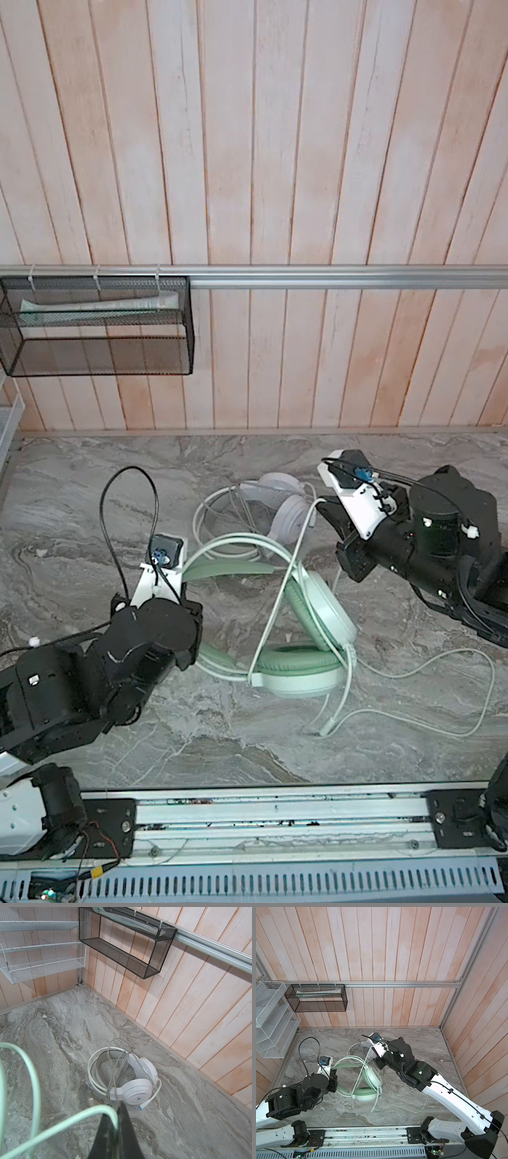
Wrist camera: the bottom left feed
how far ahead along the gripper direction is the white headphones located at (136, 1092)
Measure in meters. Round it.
The white headphones located at (136, 1092) is 0.21 meters ahead.
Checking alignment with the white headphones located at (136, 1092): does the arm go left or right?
I'm going with right.
